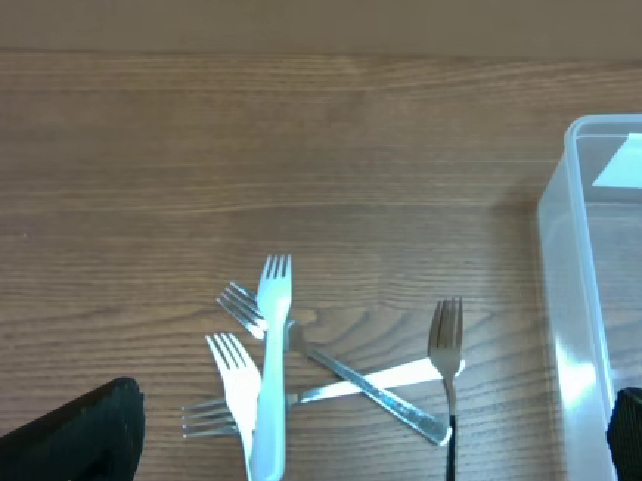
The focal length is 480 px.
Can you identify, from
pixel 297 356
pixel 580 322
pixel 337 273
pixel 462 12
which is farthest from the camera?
pixel 462 12

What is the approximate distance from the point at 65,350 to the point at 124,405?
1.040 feet

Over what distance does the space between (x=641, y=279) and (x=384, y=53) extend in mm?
307

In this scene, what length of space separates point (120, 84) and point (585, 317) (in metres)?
0.445

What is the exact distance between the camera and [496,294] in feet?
1.166

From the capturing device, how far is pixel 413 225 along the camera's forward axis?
386 millimetres

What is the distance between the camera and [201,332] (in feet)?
1.201

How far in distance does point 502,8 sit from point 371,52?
0.128m

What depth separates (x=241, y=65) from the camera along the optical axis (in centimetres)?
47.3

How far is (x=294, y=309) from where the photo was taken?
366mm

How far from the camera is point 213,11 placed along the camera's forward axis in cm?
43.5

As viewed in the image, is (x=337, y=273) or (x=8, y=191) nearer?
(x=337, y=273)

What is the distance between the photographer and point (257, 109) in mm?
448

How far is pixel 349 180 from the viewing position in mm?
408

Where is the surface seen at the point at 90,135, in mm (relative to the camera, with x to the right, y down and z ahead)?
(-203, -94, 451)

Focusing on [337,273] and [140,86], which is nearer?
[337,273]

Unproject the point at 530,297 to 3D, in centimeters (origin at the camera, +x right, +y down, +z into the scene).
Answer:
(16.1, 4.4, 35.2)

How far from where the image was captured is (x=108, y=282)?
0.390 meters

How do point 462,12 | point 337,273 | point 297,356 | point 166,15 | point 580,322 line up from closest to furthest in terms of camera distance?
point 580,322 → point 297,356 → point 337,273 → point 462,12 → point 166,15

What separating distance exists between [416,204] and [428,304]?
0.284ft

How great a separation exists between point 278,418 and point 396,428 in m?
0.080

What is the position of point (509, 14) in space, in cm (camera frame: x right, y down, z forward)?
(16.8, -20.2, 40.4)

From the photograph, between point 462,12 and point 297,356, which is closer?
point 297,356
